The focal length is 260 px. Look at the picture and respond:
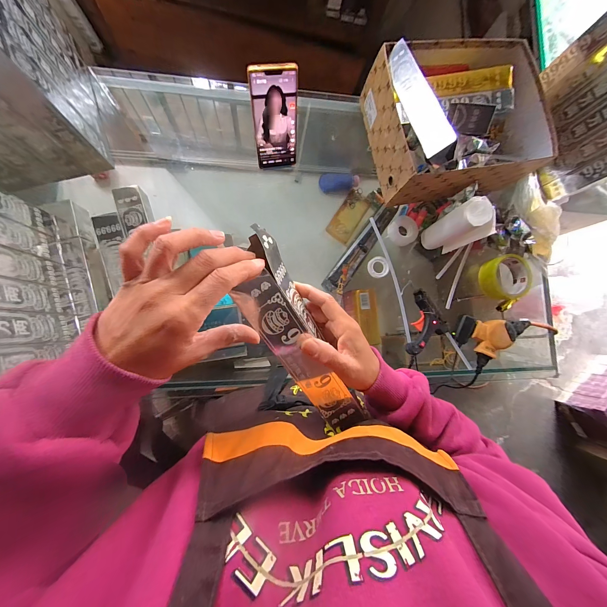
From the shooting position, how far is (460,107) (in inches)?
16.90

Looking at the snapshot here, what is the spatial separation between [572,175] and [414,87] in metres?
0.402

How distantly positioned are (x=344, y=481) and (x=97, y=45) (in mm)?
1820

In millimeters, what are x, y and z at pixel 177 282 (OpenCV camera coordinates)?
(-91, -15, 187)

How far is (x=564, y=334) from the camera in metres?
1.460

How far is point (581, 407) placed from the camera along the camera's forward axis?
1.343 m

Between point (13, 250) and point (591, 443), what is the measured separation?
2279 mm

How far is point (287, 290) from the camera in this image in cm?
25.7

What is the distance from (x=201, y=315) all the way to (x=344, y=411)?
20.4 centimetres

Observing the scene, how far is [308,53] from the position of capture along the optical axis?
1.164 m

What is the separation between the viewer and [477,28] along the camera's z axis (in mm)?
852

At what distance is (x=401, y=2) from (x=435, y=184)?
1.320m

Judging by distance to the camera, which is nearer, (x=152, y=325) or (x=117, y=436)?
(x=152, y=325)

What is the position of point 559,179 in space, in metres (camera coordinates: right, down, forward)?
(0.542, -0.263, 0.548)

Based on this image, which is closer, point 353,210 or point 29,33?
point 29,33

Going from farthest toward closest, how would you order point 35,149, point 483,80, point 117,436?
point 483,80 → point 35,149 → point 117,436

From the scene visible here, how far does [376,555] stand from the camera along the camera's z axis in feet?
0.505

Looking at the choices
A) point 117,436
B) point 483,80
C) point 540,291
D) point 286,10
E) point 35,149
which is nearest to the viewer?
point 117,436

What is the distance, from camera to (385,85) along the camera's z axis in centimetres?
44.3

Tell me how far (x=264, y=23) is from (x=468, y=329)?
4.882 feet

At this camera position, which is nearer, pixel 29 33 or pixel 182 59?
pixel 29 33

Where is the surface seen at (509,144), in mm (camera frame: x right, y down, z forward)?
(431, -332, 541)

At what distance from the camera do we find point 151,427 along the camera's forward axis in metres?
0.765
